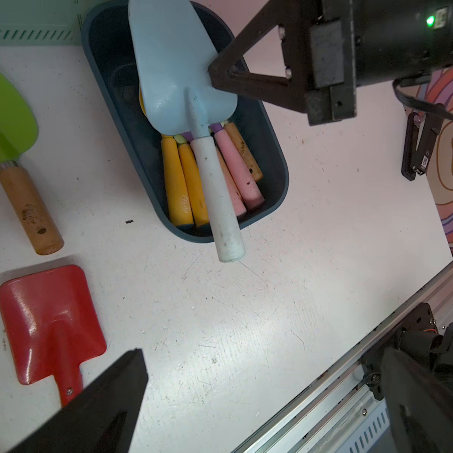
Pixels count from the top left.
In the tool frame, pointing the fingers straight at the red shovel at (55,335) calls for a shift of 19.4 cm to the left and 10.8 cm down.
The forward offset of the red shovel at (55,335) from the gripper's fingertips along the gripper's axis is 10.5 cm.
